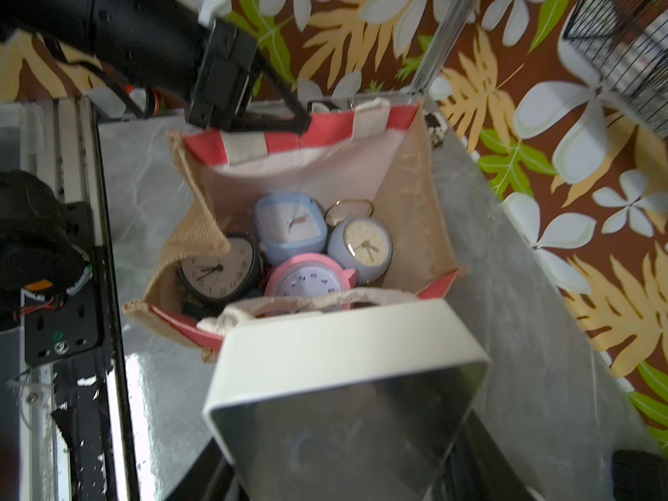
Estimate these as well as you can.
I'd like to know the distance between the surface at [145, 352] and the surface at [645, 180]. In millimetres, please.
approximately 746 millimetres
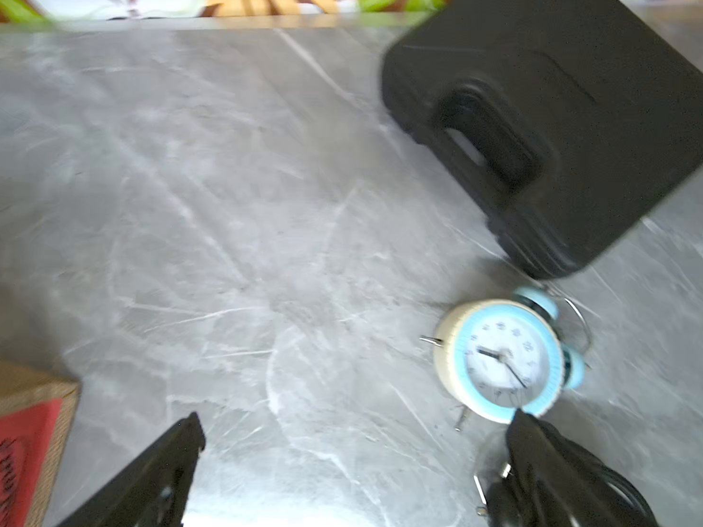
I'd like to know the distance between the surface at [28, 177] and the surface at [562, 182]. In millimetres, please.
approximately 523 millimetres
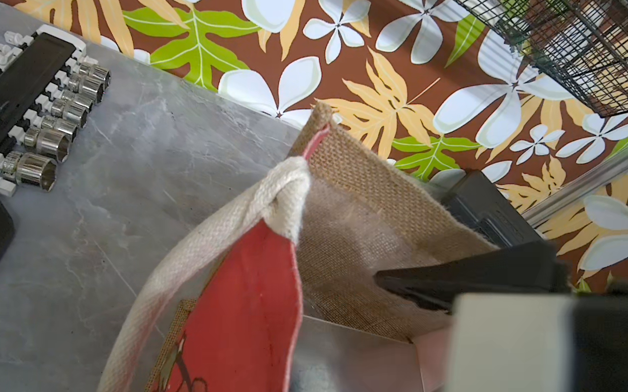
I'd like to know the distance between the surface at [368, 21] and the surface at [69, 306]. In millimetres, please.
approximately 513 millimetres
